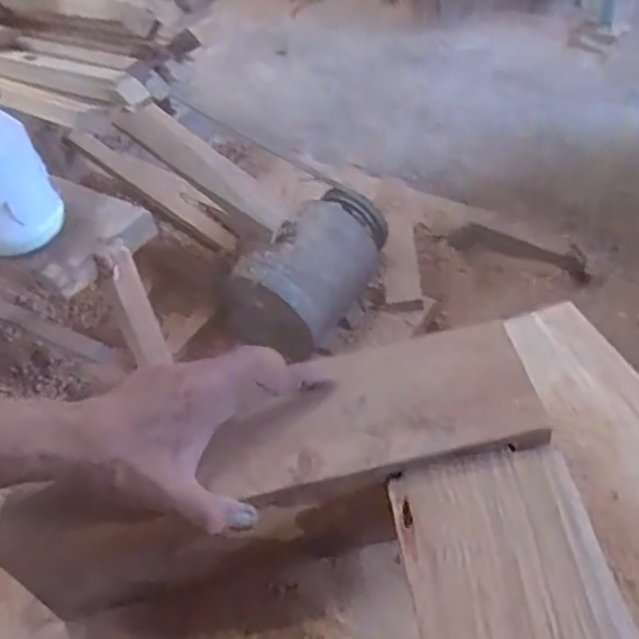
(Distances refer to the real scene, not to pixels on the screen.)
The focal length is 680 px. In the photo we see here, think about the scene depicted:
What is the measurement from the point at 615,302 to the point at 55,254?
50.47 inches

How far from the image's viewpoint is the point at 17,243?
107.2 centimetres

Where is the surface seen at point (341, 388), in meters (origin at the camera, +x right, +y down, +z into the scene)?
(0.016, 0.048, 0.482)

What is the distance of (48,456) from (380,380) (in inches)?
8.56

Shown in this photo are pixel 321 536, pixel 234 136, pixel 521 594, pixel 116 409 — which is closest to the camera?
pixel 521 594

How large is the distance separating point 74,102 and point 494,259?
3.499 feet

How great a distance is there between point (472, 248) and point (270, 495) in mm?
1400

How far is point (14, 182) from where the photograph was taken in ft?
3.393

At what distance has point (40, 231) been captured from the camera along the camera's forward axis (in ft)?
3.476

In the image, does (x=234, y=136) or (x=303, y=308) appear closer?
(x=303, y=308)

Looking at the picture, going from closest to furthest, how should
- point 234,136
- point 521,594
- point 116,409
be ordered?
point 521,594
point 116,409
point 234,136

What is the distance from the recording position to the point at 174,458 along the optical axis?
1.403 feet

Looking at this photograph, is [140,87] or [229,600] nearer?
[229,600]

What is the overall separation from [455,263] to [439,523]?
55.66 inches

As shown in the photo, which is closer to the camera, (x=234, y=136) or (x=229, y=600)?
(x=229, y=600)

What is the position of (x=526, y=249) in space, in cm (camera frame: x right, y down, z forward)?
(54.1, -18.2, 173.7)

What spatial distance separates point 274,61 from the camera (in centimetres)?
259.8

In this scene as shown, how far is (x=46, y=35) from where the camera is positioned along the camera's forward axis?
1.273 meters

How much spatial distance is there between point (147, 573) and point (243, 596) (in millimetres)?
69

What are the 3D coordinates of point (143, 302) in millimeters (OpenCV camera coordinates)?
(-302, -30, 1186)

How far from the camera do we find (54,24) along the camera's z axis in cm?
126.5

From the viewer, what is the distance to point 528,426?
1.413 feet

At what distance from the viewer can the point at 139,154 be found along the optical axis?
67.62 inches
